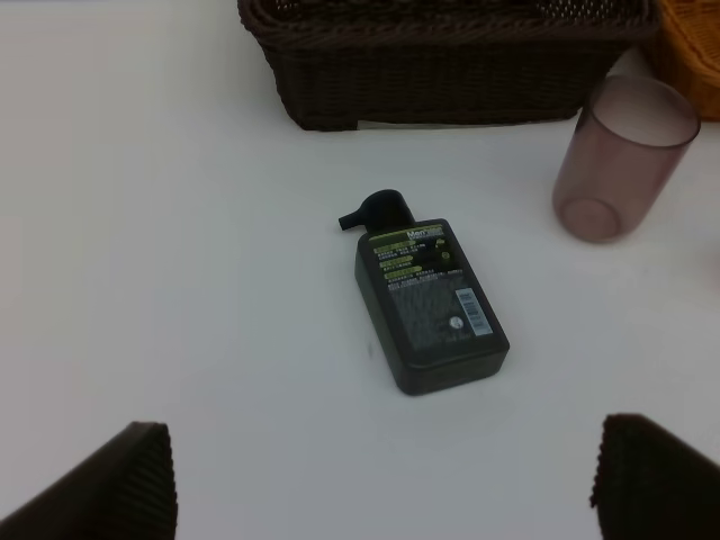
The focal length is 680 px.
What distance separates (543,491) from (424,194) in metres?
0.23

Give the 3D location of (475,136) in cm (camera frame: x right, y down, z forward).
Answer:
(8.8, -10.8, 54.5)

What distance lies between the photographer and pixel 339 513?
0.36 m

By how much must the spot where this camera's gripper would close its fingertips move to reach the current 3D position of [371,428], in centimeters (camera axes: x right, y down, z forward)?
(0.0, 5.8, 26.2)

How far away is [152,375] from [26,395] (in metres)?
0.07

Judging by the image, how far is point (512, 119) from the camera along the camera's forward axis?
54.4 cm

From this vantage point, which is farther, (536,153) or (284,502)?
(536,153)

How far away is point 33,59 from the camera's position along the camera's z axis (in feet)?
1.87

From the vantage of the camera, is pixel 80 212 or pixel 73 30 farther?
pixel 73 30

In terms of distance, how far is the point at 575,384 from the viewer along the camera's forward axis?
1.352ft

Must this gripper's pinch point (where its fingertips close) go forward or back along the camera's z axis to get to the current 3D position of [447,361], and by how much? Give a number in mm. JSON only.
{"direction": "forward", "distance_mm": 251}

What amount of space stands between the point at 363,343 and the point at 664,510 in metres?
0.33

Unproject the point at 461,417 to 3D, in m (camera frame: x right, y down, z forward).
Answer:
(0.056, 0.084, 0.393)

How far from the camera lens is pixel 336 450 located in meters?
0.38

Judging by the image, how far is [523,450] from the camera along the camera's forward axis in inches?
15.11

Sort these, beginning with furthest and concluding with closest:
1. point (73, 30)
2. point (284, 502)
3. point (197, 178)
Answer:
point (73, 30) → point (197, 178) → point (284, 502)

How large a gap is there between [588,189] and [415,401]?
181mm

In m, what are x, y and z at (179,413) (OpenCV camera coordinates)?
(-0.104, 0.079, 0.384)

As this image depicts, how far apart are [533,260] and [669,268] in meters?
0.09

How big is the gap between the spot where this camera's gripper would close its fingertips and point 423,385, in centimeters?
26.8

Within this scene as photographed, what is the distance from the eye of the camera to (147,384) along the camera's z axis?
39.5 cm

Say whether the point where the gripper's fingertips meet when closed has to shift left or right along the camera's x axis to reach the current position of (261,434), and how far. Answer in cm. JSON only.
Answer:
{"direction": "left", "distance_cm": 6.1}

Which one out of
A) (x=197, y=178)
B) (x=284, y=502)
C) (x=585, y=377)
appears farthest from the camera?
(x=197, y=178)

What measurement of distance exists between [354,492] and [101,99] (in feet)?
1.22

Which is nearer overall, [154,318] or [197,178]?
[154,318]

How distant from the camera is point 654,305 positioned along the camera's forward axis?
1.483ft

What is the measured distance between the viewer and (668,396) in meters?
0.41
